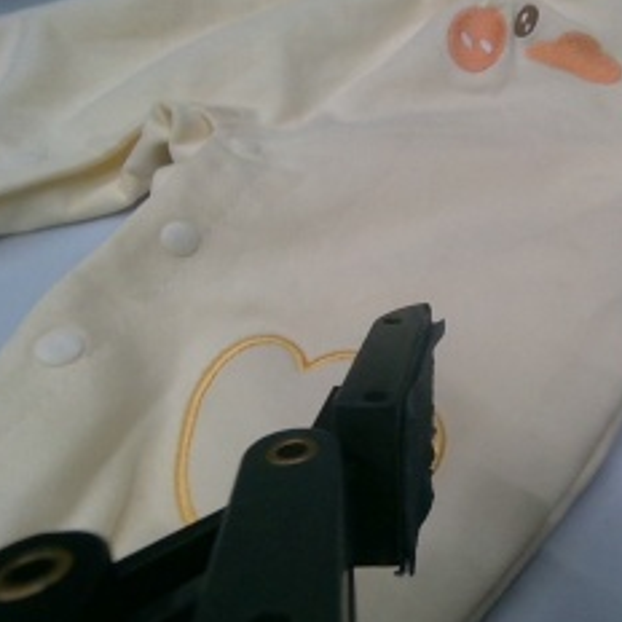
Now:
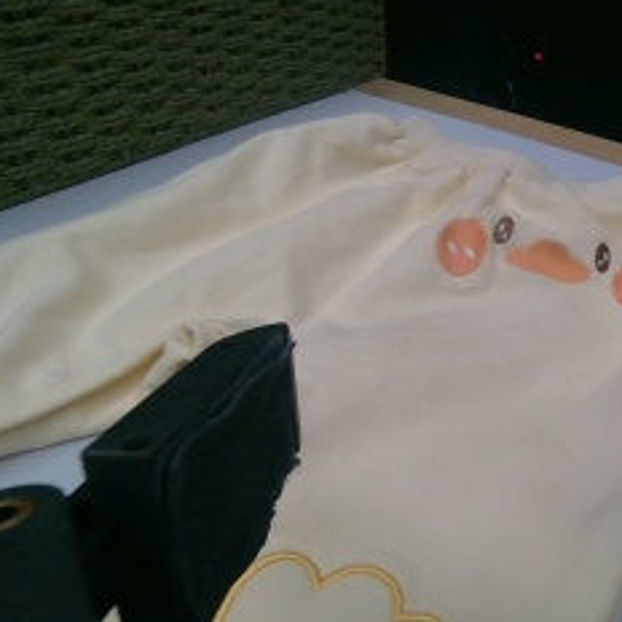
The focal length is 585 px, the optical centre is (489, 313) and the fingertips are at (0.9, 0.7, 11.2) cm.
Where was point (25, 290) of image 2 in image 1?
out of view
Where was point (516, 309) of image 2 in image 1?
[536, 110]
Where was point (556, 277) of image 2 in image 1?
[584, 76]
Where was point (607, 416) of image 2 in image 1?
out of view
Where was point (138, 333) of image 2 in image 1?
[117, 119]
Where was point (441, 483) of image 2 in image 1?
[440, 278]
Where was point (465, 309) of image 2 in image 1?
[478, 108]
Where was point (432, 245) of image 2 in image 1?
[444, 37]
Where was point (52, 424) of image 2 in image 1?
[31, 206]
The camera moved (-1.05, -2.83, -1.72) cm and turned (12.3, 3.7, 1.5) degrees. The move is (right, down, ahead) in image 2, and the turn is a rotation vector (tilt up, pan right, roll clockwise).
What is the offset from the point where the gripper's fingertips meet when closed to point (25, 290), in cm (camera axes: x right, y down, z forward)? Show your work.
In image 1: out of view, so can't triangulate
Depth by eye ≈ 22.9 cm
Right of the camera ≈ -18.4 cm
Down from the camera ≈ -0.9 cm
Offset = (right, down, depth) - fingertips = (-18.4, -0.9, 22.9) - (0.9, 0.7, 11.2) = (-19.3, -1.6, 11.7) cm
Would the fingertips close on that exact spot? no
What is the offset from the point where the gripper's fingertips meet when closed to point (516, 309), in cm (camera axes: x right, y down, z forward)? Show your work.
In image 1: (536, 110)
Lens distortion: small
Without the rotation = (536, 110) rotated by (-12.3, -3.7, -1.5) degrees = (493, 243)
Disparity in y = 243 - 309 = -66 px
Pixels from centre = 243 - 313 = -70 px
Depth = (focal length · move down - pixels from centre · move ahead) / disparity = (585 · (-2.83) - (-70) · (-1.72)) / (-66) = (-1655.55 - 120.4) / (-66) = -1775.95 / (-66) = 26.9 cm
Right of the camera = (x - centre x) · depth / focal length = (516 - 489) · 26.9 / 585 = 1.2 cm
Down from the camera = (y - centre y) · depth / focal length = (309 - 313) · 26.9 / 585 = -0.2 cm
Offset = (right, down, depth) - fingertips = (1.2, -0.2, 26.9) - (0.9, 0.7, 11.2) = (0.3, -0.9, 15.7) cm
Would the fingertips close on that exact spot? no
